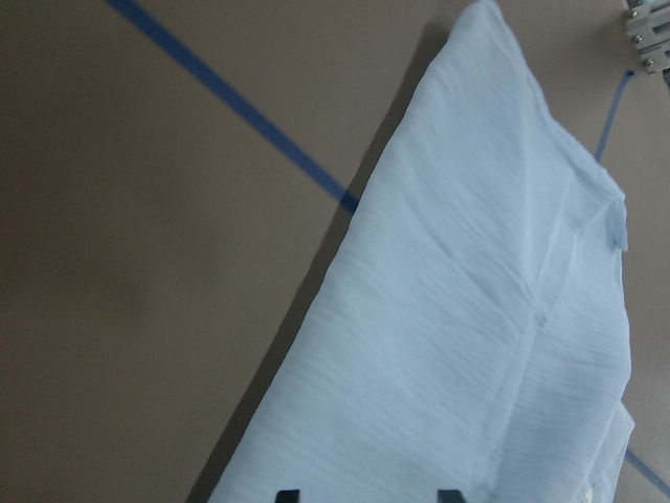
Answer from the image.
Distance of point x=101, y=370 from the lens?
Around 0.209 m
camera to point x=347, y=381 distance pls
Around 0.279 m
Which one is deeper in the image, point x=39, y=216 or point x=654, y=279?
Point x=654, y=279
